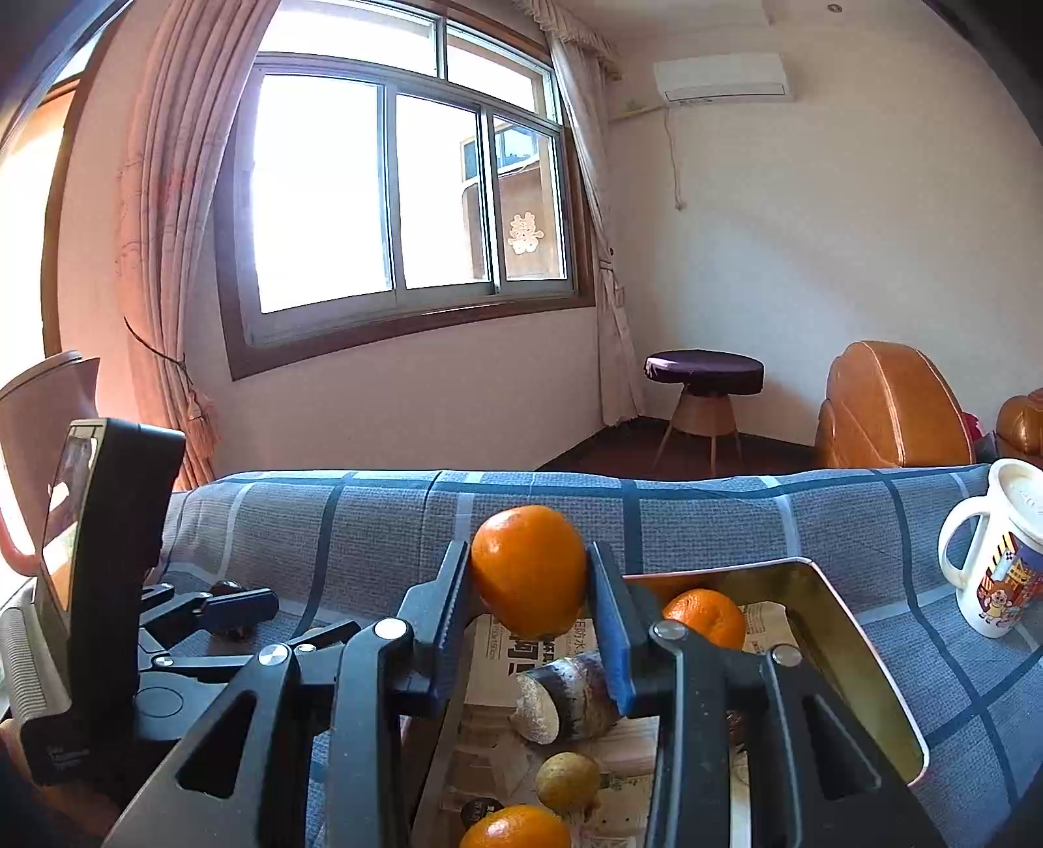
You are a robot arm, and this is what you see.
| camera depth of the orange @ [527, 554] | 10.4 cm. |
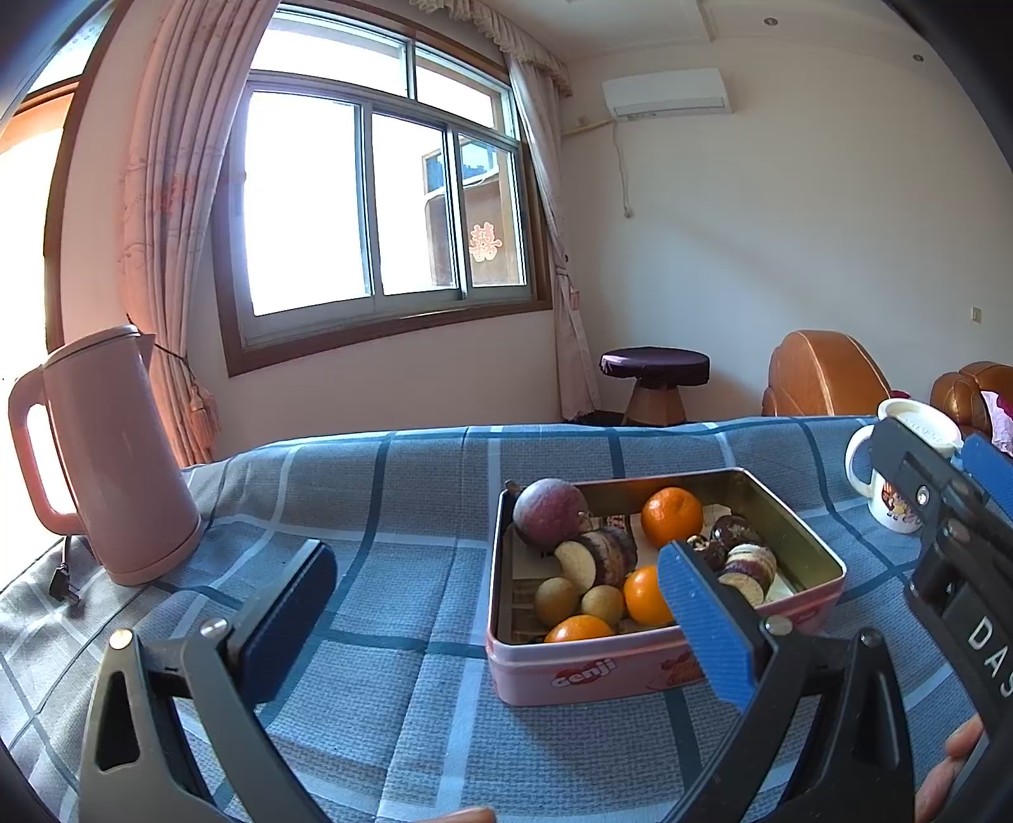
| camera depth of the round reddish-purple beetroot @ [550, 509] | 23.5 cm. |
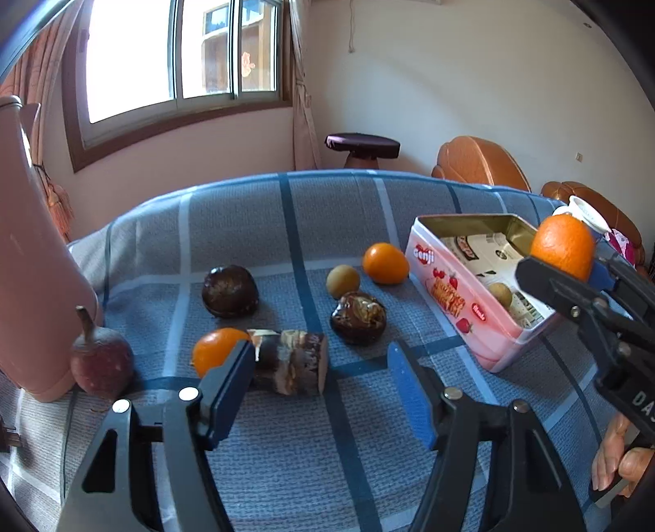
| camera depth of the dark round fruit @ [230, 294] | 17.3 cm. |
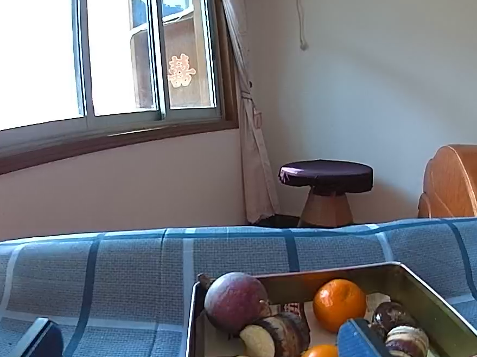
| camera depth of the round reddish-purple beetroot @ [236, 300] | 24.1 cm. |
